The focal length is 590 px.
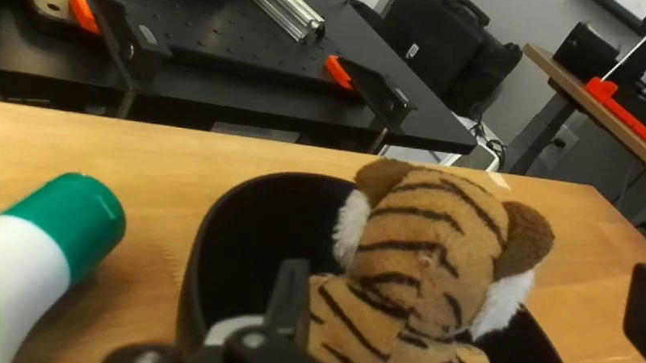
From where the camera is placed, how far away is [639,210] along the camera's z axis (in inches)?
74.19

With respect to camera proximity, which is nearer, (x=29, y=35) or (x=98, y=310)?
(x=98, y=310)

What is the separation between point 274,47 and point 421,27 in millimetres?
1782

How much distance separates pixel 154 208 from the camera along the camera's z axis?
0.29 meters

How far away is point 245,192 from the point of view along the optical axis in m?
0.23

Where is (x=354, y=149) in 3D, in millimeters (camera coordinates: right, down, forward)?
(27, -27, 515)

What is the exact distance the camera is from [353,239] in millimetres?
201

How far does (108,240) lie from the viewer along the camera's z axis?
0.736ft

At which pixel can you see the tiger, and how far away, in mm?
[429,245], 184 mm

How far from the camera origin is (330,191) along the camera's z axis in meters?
0.27

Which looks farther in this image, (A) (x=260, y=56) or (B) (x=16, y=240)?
(A) (x=260, y=56)

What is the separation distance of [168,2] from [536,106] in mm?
1920

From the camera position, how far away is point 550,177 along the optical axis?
2104mm

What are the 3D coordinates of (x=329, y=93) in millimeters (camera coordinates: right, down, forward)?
(6, -77, 527)

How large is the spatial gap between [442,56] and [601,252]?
1.63m

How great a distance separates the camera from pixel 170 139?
0.34 m

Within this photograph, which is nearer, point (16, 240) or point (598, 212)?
point (16, 240)

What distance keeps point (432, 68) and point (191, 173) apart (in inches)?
75.79

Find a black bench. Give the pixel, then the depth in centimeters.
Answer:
[201, 44], 44.4 centimeters
